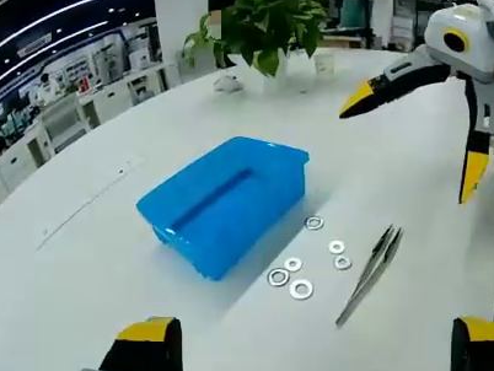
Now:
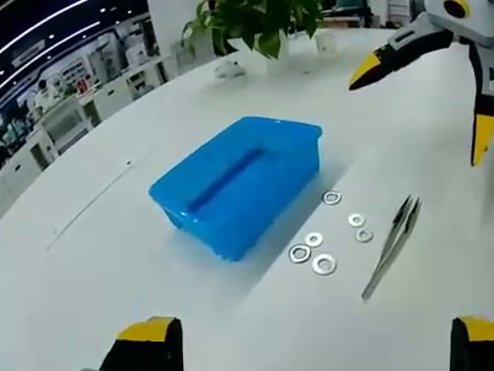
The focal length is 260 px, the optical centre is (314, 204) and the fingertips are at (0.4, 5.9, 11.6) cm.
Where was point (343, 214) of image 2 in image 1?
[324, 240]
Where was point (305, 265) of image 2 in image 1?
[283, 289]
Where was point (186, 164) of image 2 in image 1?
[175, 180]
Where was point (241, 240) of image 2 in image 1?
[223, 259]
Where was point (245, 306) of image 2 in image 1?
[226, 324]
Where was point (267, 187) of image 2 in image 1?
[252, 208]
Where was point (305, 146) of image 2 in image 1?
[291, 171]
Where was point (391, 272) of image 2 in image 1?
[368, 299]
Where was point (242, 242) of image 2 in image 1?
[224, 262]
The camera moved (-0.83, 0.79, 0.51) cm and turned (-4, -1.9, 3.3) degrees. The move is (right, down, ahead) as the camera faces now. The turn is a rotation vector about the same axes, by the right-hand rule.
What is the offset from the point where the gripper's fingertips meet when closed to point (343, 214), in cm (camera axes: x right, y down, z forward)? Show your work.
Match in image 1: (324, 240)
Lens distortion: small
With the camera's turn undone = (324, 240) rotated by (4, 1.9, -3.3) degrees = (334, 221)
Parallax in x = 334 − 343 = -9 px, too small to triangulate
Depth by eye ≈ 25.5 cm
Right of the camera = (x − centre x) × depth ÷ focal length = (343 − 314) × 25.5 ÷ 260 = 2.8 cm
Down from the camera = (y − centre y) × depth ÷ focal length = (214 − 204) × 25.5 ÷ 260 = 1.0 cm
From the fingertips = (right, down, depth) − fingertips = (2.8, 1.0, 25.5) − (0.4, 5.9, 11.6) = (2.4, -4.9, 13.9) cm
Between the fingers? no
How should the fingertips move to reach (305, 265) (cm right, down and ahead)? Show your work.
Match in image 1: (283, 289)
Lens distortion: small
With the camera's turn undone = (283, 289) rotated by (4, 1.9, -3.3) degrees = (297, 270)
Parallax in x = 297 − 305 = -8 px, too small to triangulate
Depth by eye ≈ 21.6 cm
Right of the camera = (x − centre x) × depth ÷ focal length = (305 − 314) × 21.6 ÷ 260 = -0.7 cm
Down from the camera = (y − centre y) × depth ÷ focal length = (265 − 204) × 21.6 ÷ 260 = 5.1 cm
From the fingertips = (right, down, depth) − fingertips = (-0.7, 5.1, 21.6) − (0.4, 5.9, 11.6) = (-1.1, -0.8, 10.0) cm
Between the fingers? no
